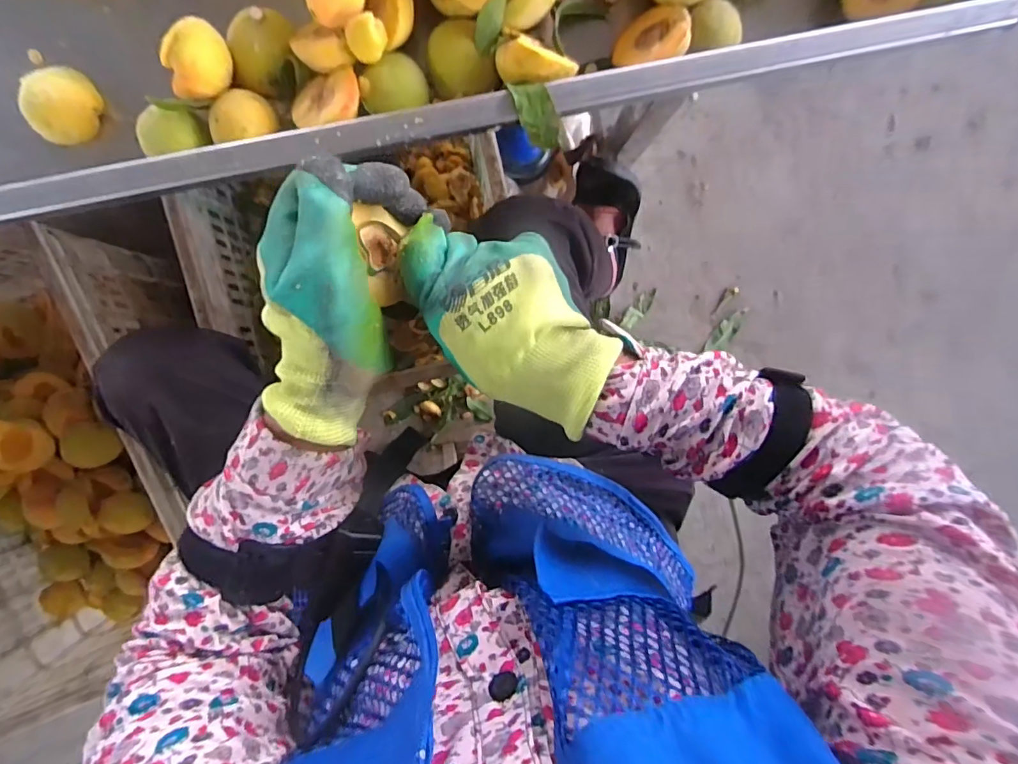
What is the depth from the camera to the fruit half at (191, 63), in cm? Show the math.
Opposite edges: (194, 16), (194, 101)
Physical size across the view ~ 6.4 cm
Size in pixels = 101 - 16 = 85 px
Focal length ~ 490 px
Distance from the camera = focal length * physical size / size in pixels = 490 * 6.4 / 85 = 36.9 cm
